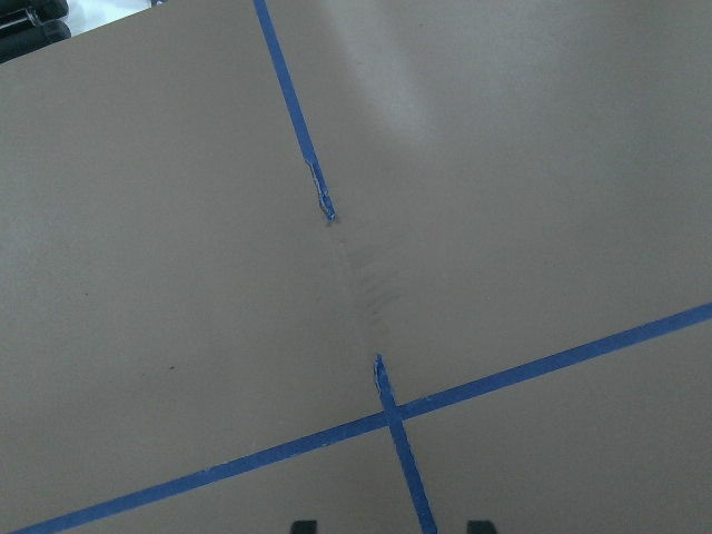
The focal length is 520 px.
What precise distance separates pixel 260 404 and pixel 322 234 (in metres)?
0.132

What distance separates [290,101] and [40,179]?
0.224 meters

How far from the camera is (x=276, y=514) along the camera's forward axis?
13.65 inches

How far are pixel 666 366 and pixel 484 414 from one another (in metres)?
0.122

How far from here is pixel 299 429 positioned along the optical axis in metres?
0.358

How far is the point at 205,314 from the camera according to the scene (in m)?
0.389

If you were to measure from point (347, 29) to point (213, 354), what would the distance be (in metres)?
0.288

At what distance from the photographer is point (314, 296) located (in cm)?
38.1

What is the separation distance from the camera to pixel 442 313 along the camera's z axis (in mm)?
366

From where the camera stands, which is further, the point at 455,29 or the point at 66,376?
the point at 455,29

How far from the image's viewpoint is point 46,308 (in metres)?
0.408

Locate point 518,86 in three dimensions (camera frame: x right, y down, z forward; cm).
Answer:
(12.6, -14.3, 40.2)

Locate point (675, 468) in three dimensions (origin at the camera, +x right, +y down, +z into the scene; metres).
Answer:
(0.200, 0.124, 0.322)

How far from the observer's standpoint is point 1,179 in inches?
17.51

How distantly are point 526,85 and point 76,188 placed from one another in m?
0.375

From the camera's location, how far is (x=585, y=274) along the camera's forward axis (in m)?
0.359

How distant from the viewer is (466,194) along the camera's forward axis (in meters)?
0.386

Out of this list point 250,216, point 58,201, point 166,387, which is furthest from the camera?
point 58,201

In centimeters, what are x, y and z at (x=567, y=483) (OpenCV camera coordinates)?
(13.4, 13.6, 32.8)

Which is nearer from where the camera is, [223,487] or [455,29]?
[223,487]

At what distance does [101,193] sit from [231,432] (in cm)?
22.5

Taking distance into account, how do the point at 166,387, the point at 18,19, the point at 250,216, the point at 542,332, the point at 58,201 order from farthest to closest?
the point at 18,19
the point at 58,201
the point at 250,216
the point at 166,387
the point at 542,332

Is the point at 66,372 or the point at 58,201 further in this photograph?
the point at 58,201
